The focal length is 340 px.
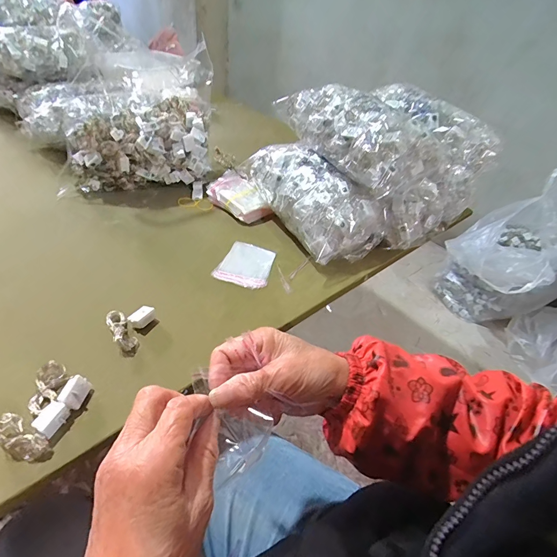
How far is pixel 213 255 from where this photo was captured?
52.4 centimetres

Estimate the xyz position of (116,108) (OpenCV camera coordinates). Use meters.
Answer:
(-0.327, -0.343, 0.682)

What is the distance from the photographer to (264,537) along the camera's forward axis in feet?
1.14

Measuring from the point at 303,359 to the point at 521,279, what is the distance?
1.10 metres

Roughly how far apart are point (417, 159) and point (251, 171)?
29.7cm

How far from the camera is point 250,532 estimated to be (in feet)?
1.16

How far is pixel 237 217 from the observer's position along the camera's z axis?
0.60 metres

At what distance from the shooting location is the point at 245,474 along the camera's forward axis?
1.236 feet

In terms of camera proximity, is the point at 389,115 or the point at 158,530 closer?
the point at 158,530

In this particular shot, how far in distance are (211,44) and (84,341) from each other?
2.54 metres

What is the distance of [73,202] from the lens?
0.59 metres

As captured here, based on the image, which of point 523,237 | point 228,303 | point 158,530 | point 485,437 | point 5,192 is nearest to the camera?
point 158,530

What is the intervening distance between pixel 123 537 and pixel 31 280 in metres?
0.37

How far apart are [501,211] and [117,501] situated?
1.36m

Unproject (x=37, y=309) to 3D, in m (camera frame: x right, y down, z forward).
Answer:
(-0.282, 0.036, 0.396)

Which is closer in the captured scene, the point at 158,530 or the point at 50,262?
the point at 158,530

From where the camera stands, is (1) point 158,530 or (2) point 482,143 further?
(2) point 482,143

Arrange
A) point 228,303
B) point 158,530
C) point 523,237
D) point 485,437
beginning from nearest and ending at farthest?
point 158,530 → point 485,437 → point 228,303 → point 523,237

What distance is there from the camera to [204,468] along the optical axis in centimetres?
20.7

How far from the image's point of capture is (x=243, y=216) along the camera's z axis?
0.59 metres

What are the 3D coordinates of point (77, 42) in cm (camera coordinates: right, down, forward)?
(-50.1, -58.8, 84.6)

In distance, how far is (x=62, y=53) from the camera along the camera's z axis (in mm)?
812

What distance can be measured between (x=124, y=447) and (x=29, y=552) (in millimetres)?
253
